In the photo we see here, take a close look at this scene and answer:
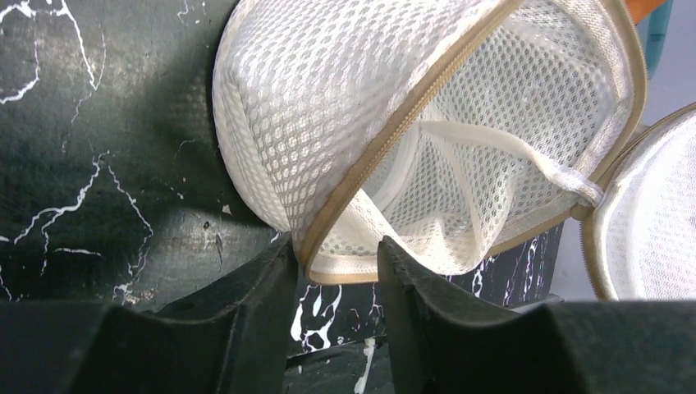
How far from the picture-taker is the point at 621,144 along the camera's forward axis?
0.541 ft

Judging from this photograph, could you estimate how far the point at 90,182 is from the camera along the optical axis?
0.151 meters

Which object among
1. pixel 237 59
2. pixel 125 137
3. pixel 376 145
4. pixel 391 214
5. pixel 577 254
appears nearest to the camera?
pixel 376 145

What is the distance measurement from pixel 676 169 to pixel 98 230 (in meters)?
0.266

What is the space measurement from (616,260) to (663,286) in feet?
0.091

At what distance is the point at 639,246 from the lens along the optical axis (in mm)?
164

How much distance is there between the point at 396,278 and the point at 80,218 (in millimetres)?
139

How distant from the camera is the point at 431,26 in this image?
10.5 cm

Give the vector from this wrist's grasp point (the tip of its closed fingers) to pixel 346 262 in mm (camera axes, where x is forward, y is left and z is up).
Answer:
(7, -5, -9)

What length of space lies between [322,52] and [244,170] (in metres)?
0.079

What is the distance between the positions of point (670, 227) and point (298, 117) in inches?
7.18

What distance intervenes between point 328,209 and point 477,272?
1.120 ft

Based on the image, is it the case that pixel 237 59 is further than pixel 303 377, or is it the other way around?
pixel 303 377

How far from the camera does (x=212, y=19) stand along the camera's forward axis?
17.3 centimetres

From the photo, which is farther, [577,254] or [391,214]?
[577,254]

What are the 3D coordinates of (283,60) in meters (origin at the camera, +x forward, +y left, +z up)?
(0.125, 0.020, 0.049)

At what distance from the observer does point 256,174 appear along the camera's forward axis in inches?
6.67

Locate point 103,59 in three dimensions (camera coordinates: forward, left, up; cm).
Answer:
(14.7, 10.0, 5.9)

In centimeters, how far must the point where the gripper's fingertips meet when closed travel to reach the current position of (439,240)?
7.6

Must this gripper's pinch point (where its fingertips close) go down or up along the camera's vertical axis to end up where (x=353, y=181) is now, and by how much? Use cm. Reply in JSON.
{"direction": "up", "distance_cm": 2.3}

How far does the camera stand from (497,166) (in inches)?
7.45

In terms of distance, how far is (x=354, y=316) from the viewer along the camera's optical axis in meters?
0.277

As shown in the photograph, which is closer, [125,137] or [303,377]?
[125,137]

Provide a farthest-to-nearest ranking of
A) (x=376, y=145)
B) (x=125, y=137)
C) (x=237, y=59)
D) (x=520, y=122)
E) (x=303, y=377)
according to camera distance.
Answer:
(x=303, y=377)
(x=520, y=122)
(x=125, y=137)
(x=237, y=59)
(x=376, y=145)

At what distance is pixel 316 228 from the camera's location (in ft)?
0.393

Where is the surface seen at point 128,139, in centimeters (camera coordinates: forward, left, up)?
(15.8, 9.6, 2.7)

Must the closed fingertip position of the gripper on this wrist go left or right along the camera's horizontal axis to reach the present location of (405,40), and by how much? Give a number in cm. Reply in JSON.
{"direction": "right", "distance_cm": 2.2}
